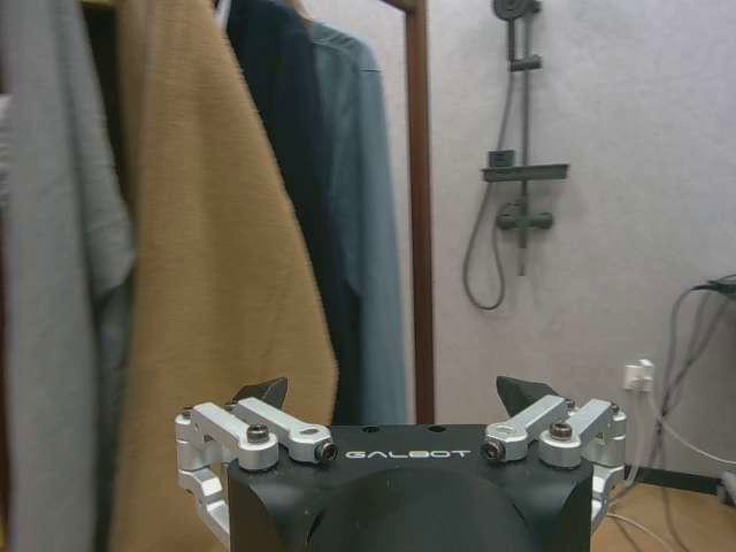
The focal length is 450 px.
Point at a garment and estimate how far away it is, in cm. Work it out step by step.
Position in the image: (228, 316)
Opposite edges: (136, 275), (313, 277)
Span in pixels = sqrt((313 - 136)^2 + (277 - 275)^2) = 177 px
True span: about 13.2 cm
Distance from the camera = focal length * true span / span in pixels = 450 * 13.2 / 177 = 33.6 cm
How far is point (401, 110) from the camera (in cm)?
171.5
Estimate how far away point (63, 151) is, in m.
0.276
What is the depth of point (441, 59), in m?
1.644
